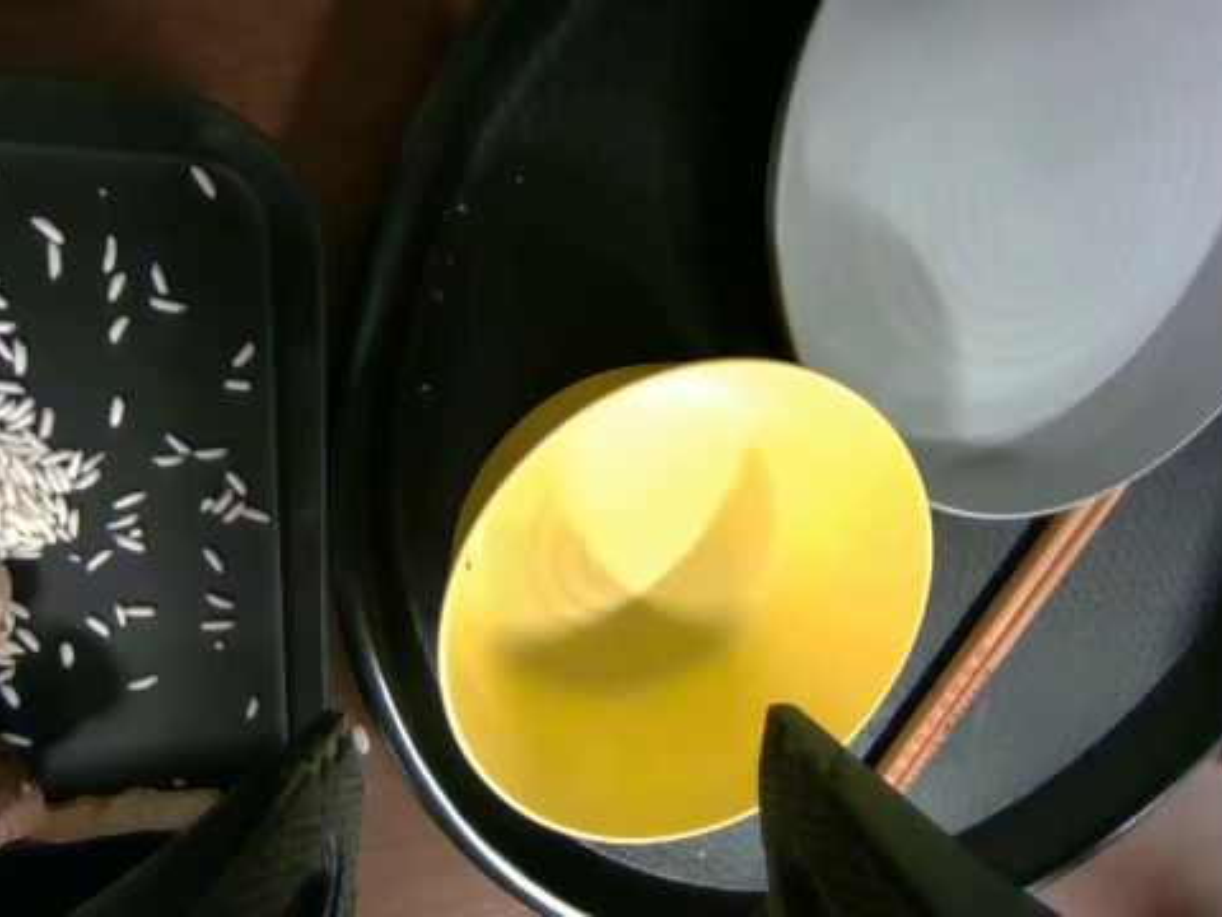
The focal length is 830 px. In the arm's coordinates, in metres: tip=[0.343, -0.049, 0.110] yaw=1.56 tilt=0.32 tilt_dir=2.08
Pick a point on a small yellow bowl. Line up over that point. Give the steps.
Small yellow bowl: at (686, 587)
Going straight down, the gripper lands at: (425, 459)
Error right in the image ≈ 0.070 m
Error up in the image ≈ -0.042 m
Image right, in the arm's axes = (cos(yaw), sin(yaw)) = (cos(1.56), sin(1.56)) = (0.011, 1.000)
Image up, in the arm's axes = (-sin(yaw), cos(yaw)) = (-1.000, 0.011)
Move = error right × image right + error up × image up = 0.070 × (0.011, 1.000) + (-0.042) × (-1.000, 0.011) = (0.043, 0.070) m
Goal = tip + move = (0.343, -0.049) + (0.043, 0.070) = (0.386, 0.021) m
Distance to move = √(0.043² + 0.070²) = 0.082 m
Lined up to begin with (within 0.02 m)? 0.082 ≥ 0.02, so no
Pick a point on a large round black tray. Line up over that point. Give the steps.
Large round black tray: at (568, 266)
Going straight down, the gripper lands at: (425, 459)
Error right in the image ≈ 0.037 m
Error up in the image ≈ 0.046 m
Image right, in the arm's axes = (cos(yaw), sin(yaw)) = (cos(1.56), sin(1.56)) = (0.011, 1.000)
Image up, in the arm's axes = (-sin(yaw), cos(yaw)) = (-1.000, 0.011)
Move = error right × image right + error up × image up = 0.037 × (0.011, 1.000) + 0.046 × (-1.000, 0.011) = (-0.046, 0.038) m
Goal = tip + move = (0.343, -0.049) + (-0.046, 0.038) = (0.297, -0.011) m
Distance to move = √((-0.046)² + 0.038²) = 0.060 m
Lined up to begin with (within 0.02 m)? 0.060 ≥ 0.02, so no
